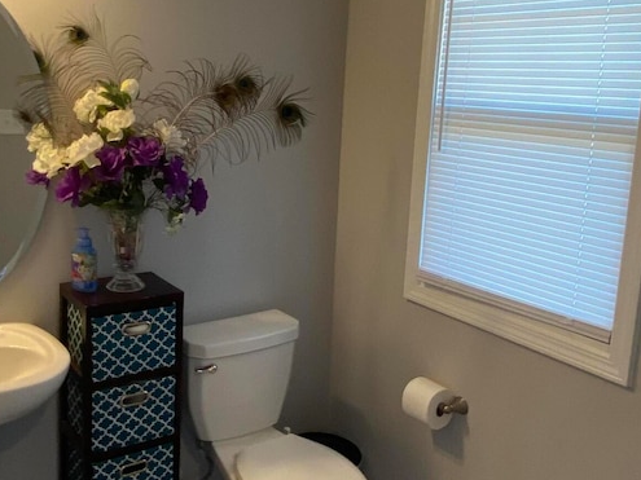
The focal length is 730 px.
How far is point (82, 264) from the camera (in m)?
2.119
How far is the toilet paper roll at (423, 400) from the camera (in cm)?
226.4
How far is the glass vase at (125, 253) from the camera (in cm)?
215.2
